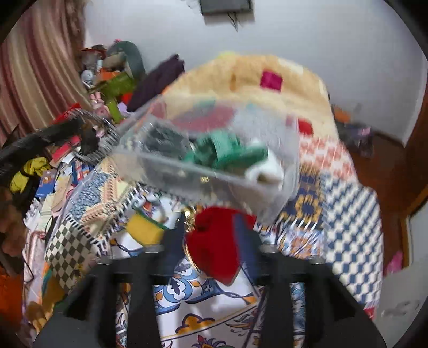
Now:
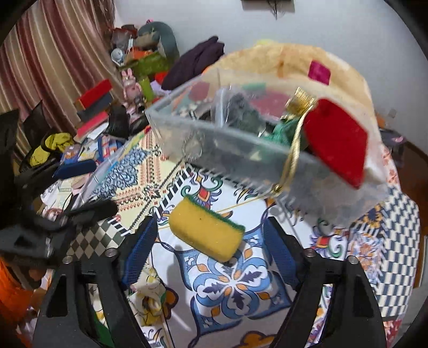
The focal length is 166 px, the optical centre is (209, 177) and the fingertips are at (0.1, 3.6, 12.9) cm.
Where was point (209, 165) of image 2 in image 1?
[152, 182]
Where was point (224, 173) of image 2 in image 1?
[162, 187]
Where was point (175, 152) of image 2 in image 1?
[128, 174]
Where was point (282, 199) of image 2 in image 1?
[210, 205]
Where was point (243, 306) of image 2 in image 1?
[179, 292]
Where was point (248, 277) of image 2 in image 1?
[181, 268]
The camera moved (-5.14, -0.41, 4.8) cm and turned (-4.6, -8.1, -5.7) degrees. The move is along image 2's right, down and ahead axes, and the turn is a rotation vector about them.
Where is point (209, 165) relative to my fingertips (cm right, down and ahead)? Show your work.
In image 1: (152, 182)
Lens distortion: too large to triangulate
Depth: about 19.0 cm
Right of the camera = (x - centre x) * depth / focal length = (209 - 209) * 19.0 / 166 = 0.0 cm
Down from the camera = (y - centre y) * depth / focal length = (165 - 177) * 19.0 / 166 = -1.4 cm
From the fingertips = (right, down, depth) - fingertips = (0.0, -1.4, 19.0) - (0.1, 3.6, 12.9) = (-0.1, -5.0, 6.1) cm
Would the fingertips close on that exact spot? no
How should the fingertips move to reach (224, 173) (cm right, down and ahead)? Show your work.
In image 1: (162, 187)
Lens distortion: small
Corrected for the turn = (162, 187) rotated by (4.6, 8.1, 5.7) degrees = (186, 170)
Shift in x = 186 - 224 = -38 px
Pixels from centre = 186 - 209 = -23 px
Depth = (focal length * move right - pixels from centre * move ahead) / shift = (166 * (-5.14) - (-23) * 4.8) / (-38) = (-853.24 - (-110.4)) / (-38) = -742.84 / (-38) = 19.5 cm
Right of the camera = (x - centre x) * depth / focal length = (224 - 209) * 19.5 / 166 = 1.8 cm
Down from the camera = (y - centre y) * depth / focal length = (173 - 177) * 19.5 / 166 = -0.5 cm
From the fingertips = (right, down, depth) - fingertips = (1.8, -0.5, 19.5) - (0.1, 3.6, 12.9) = (1.7, -4.1, 6.6) cm
Would the fingertips close on that exact spot? no
